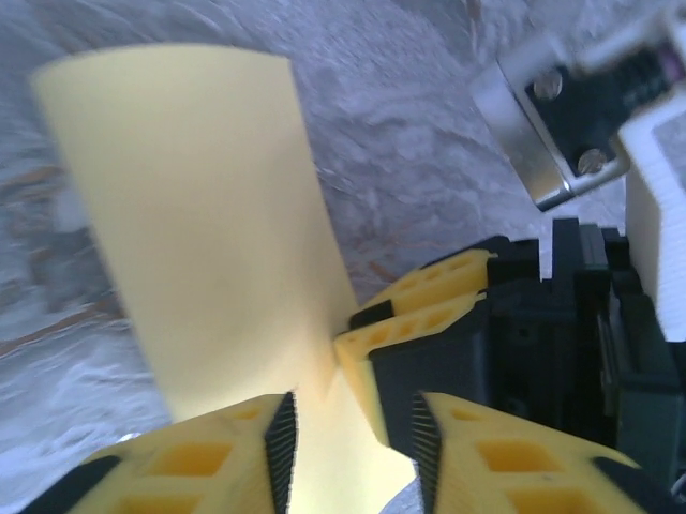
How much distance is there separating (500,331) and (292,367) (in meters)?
0.084

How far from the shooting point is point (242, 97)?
0.151 meters

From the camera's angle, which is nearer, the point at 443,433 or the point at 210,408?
the point at 443,433

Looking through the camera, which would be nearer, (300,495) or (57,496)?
(57,496)

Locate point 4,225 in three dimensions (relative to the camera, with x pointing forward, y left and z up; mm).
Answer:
(117, 97, 9)

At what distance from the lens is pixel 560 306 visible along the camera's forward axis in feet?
0.344

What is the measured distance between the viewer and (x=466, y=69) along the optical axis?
211 mm

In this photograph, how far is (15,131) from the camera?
118mm

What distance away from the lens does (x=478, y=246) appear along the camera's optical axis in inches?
6.43

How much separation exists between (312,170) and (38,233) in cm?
9.3

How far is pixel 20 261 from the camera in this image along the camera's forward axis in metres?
0.119

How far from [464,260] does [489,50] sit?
0.423ft

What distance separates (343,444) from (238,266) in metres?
0.088

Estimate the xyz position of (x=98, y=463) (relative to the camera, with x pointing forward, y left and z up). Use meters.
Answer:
(0.062, 0.037, -0.031)

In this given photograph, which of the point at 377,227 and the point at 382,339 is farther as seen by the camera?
the point at 377,227

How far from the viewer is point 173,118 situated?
0.455 ft

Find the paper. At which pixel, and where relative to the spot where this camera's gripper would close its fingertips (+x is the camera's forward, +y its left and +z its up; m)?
(204, 214), offset (0.051, 0.051, 0.050)

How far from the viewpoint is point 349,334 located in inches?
6.20
